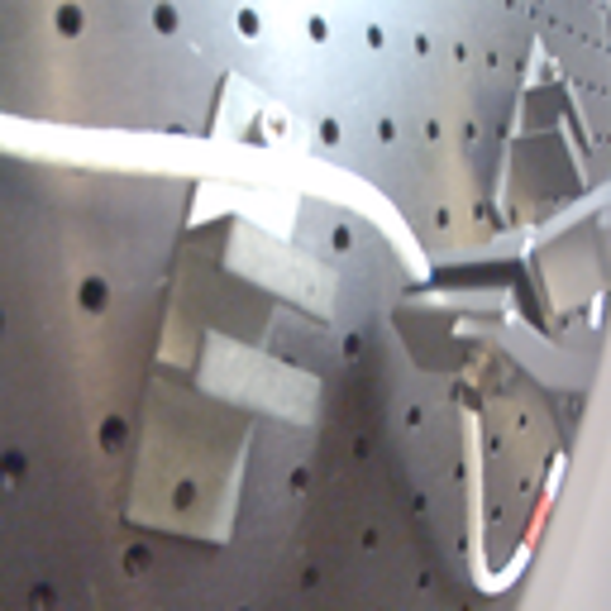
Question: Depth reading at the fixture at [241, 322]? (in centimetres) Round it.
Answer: 13

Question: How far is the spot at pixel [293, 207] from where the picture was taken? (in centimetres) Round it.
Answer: 13

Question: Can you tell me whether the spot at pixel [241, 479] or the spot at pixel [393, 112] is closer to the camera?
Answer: spot at pixel [241, 479]

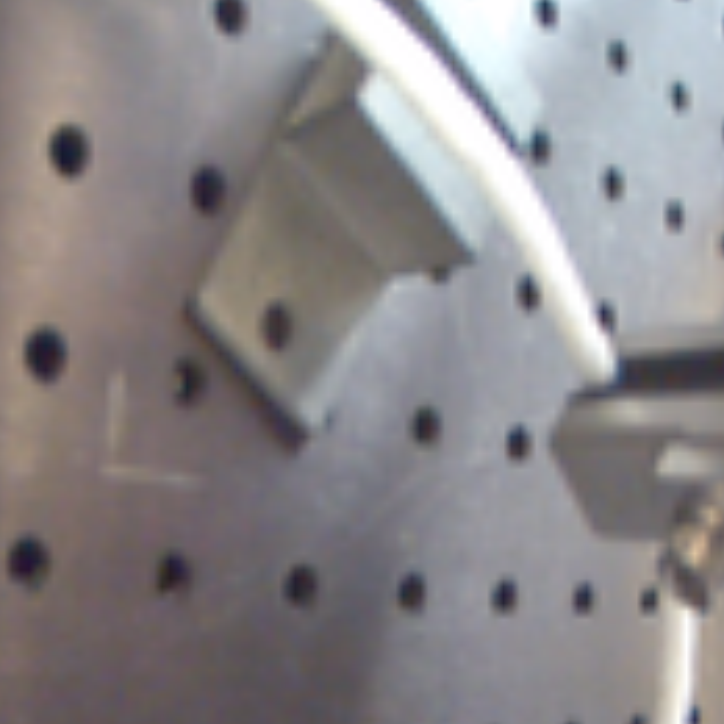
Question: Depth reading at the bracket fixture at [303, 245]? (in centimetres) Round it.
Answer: 15

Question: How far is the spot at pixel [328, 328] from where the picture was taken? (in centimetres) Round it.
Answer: 15

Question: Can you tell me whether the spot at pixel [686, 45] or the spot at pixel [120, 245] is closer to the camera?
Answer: spot at pixel [120, 245]

